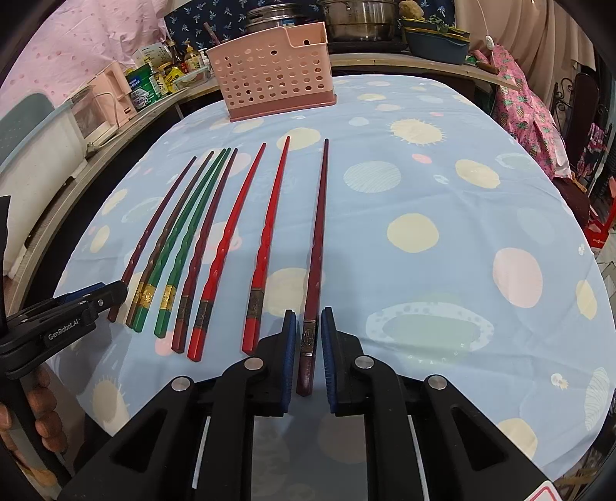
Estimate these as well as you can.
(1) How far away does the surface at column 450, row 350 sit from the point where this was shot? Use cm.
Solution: around 10.1cm
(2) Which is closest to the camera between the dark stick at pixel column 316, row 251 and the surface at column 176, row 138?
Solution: the dark stick at pixel column 316, row 251
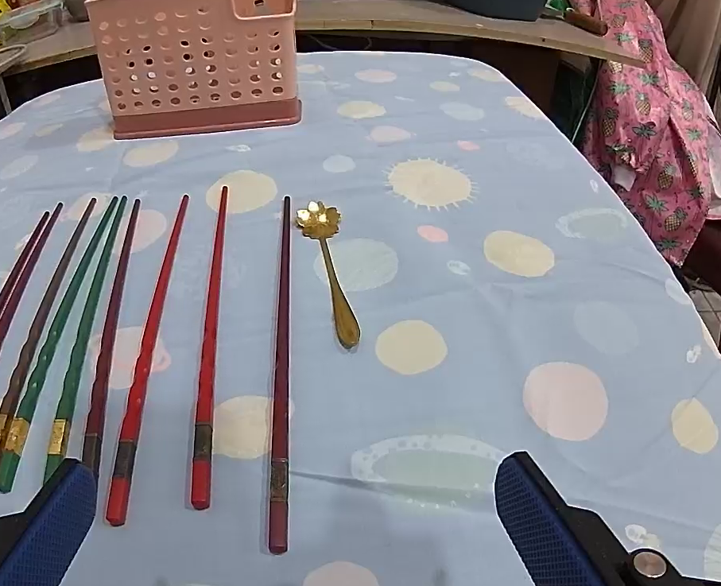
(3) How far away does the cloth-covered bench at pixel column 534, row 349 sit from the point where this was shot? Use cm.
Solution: around 24.7cm
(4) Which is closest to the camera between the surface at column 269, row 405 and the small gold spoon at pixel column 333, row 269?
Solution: the surface at column 269, row 405
